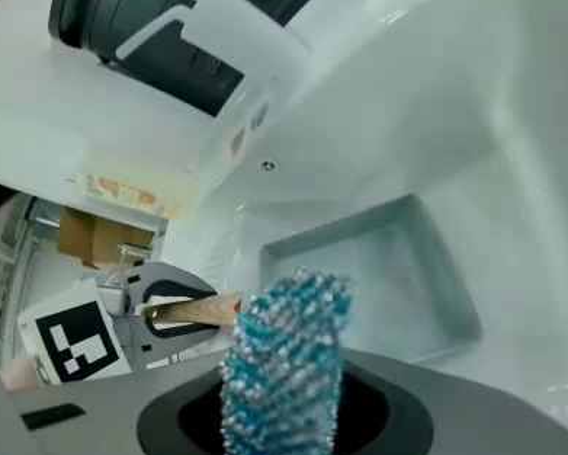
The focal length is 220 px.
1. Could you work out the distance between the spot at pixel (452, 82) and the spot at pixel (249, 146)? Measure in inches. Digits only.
8.4
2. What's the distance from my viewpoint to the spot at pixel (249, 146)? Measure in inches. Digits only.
9.9
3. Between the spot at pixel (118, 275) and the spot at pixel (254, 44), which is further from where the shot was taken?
spot at pixel (118, 275)
